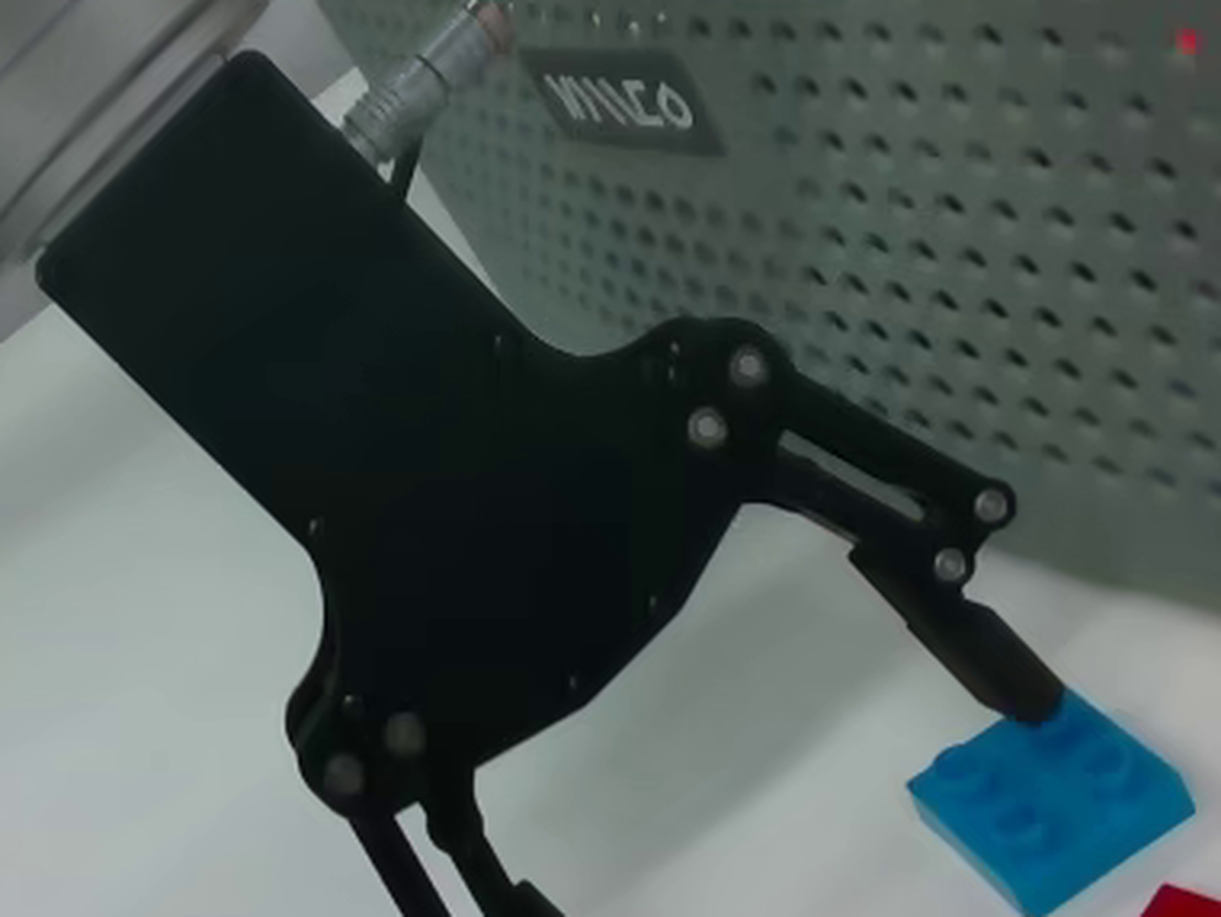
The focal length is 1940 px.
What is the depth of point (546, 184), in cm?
40.6
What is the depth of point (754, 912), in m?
0.333
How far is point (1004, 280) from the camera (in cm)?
29.5
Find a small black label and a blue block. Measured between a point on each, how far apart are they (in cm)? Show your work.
Small black label: pixel (604, 97), depth ≈ 35.2 cm
Blue block: pixel (1062, 803), depth ≈ 30.4 cm
Gap across the image ≈ 13.7 cm
Depth gap = 35.2 − 30.4 = 4.8 cm
Straight-line distance = √(gap across the image² + depth gap²) = √(13.7² + 4.8²) = 14.5 cm
